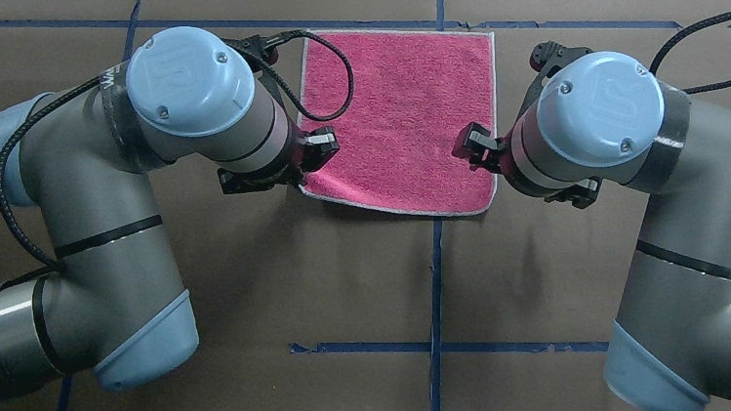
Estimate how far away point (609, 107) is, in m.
0.45
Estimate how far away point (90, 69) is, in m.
0.87
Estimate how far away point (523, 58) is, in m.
0.88
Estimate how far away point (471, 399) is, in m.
0.74
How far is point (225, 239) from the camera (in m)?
0.80
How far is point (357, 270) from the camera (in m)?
0.79
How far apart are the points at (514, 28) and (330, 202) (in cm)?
32.5
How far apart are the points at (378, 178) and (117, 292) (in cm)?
37.3
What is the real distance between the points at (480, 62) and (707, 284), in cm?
46.7
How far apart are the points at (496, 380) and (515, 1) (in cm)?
46.9
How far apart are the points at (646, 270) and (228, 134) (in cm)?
32.2
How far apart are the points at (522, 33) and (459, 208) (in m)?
0.25
